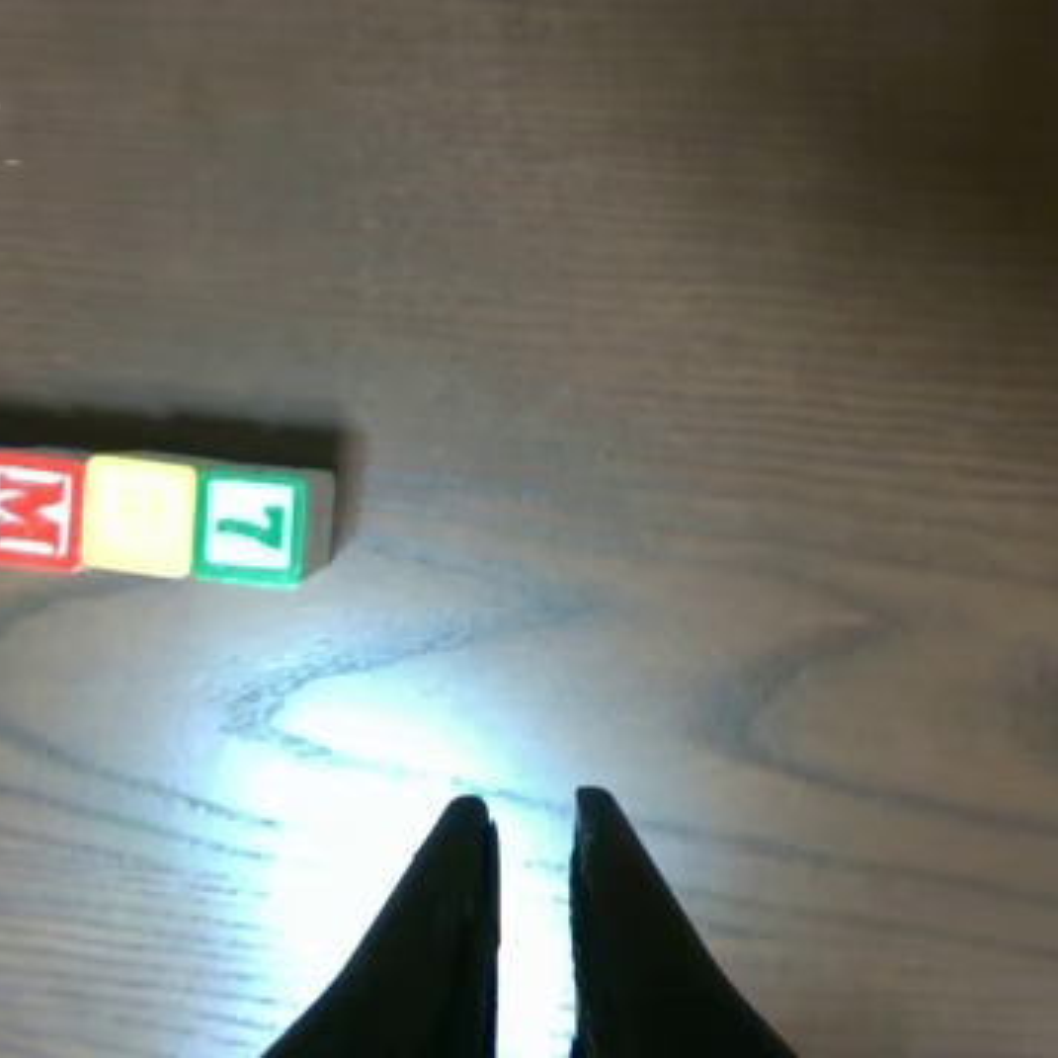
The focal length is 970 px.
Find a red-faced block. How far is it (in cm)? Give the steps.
Pixel: (31, 493)
Edge pixels: (28, 567), (34, 454)
Apparent size = √((34 - 28)² + (567 - 454)²) = 113 px
Real size ≈ 3.1 cm
Distance = focal length · real size / apparent size = 970 · 3.1 / 113 = 26.6 cm
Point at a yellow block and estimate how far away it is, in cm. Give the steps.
Pixel: (143, 493)
Edge pixels: (135, 574), (144, 459)
Apparent size = √((144 - 135)² + (574 - 459)²) = 115 px
Real size ≈ 3.1 cm
Distance = focal length · real size / apparent size = 970 · 3.1 / 115 = 26.1 cm
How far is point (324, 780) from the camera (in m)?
0.292
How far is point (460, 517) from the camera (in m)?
0.281
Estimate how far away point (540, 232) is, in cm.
27.1
